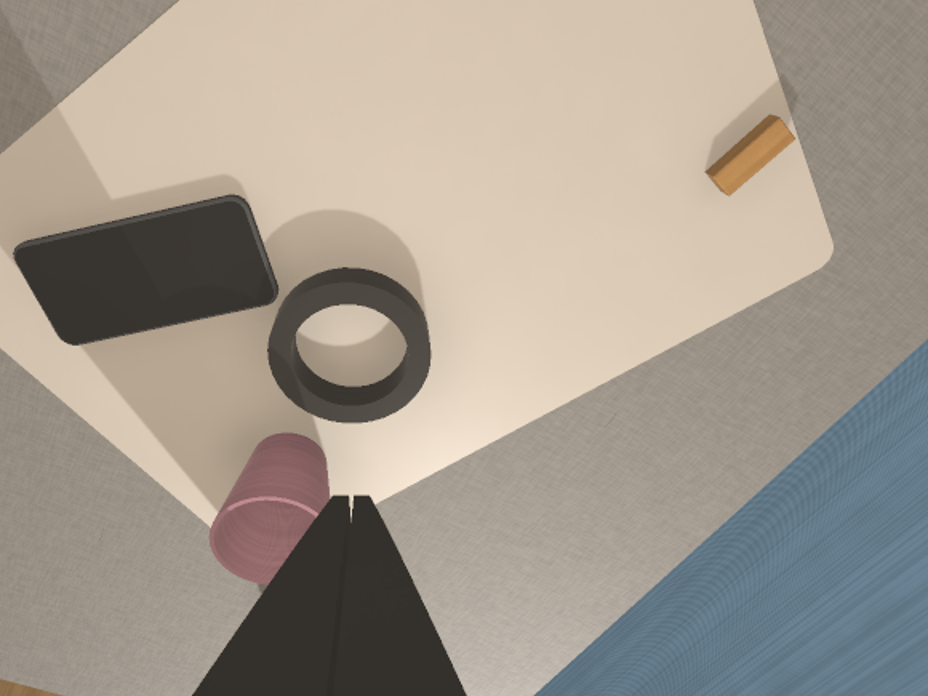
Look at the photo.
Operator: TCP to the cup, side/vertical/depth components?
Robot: Should be 90mm left, 246mm down and 239mm forward.
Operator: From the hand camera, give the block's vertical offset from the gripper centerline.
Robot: Around 11mm up, I think.
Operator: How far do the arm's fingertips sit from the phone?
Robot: 312mm.
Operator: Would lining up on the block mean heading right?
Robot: Yes
